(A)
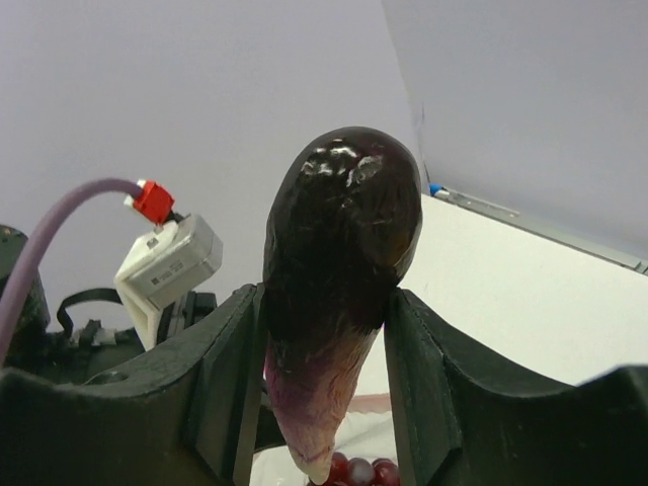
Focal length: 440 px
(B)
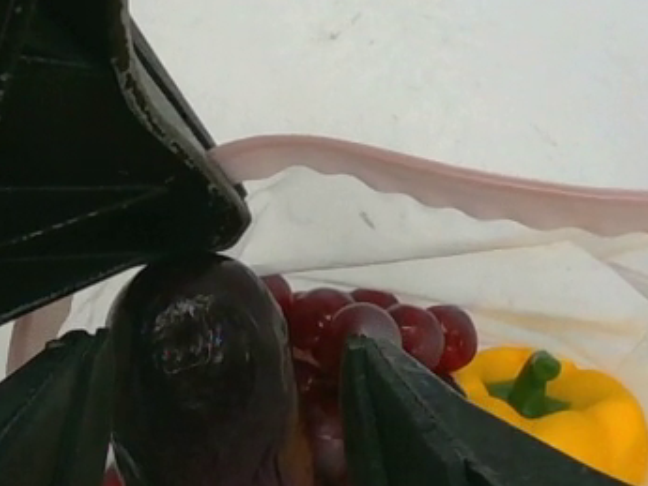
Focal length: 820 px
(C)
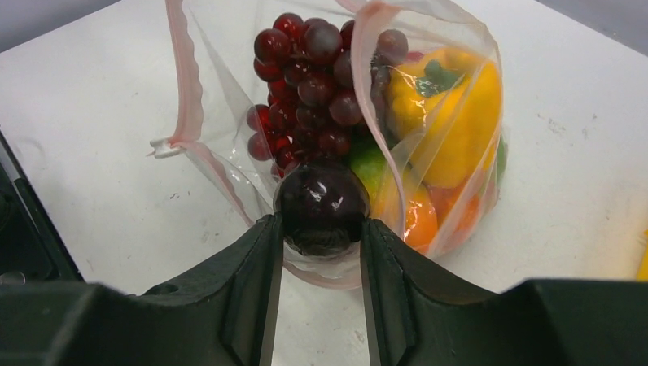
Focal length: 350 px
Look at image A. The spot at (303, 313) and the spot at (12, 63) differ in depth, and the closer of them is the spot at (303, 313).
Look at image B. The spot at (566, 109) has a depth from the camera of 510 mm.
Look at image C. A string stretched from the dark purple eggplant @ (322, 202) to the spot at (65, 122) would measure 437 mm.
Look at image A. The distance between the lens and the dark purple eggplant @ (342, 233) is 114 mm.
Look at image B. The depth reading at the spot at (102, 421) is 138 mm.
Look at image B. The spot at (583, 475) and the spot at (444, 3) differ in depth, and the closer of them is the spot at (583, 475).
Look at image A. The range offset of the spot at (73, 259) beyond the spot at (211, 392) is 517 mm.
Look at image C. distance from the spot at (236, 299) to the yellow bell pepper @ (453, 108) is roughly 167 mm
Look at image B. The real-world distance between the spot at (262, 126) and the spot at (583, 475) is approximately 412 mm.
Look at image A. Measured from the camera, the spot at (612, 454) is 35 mm away.
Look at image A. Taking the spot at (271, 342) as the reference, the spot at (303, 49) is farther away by 536 mm.
